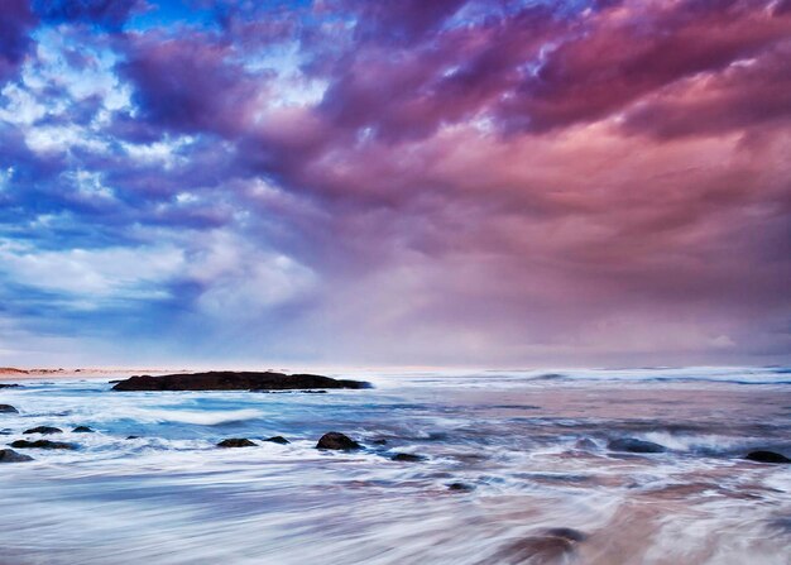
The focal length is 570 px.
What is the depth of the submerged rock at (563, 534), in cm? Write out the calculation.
Opposite edges: (549, 529), (585, 538)
Physical span ≈ 31.2 cm
Apparent span = sqrt((585 - 549)^2 + (538 - 529)^2) = 37 px
Distance = focal length * physical span / apparent span = 570 * 31.2 / 37 = 480.6 cm
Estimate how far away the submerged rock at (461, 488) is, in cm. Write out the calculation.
Opposite edges: (446, 486), (473, 488)
Physical span ≈ 32.4 cm
Apparent span = sqrt((473 - 446)^2 + (488 - 486)^2) = 27 px
Distance = focal length * physical span / apparent span = 570 * 32.4 / 27 = 684.0 cm
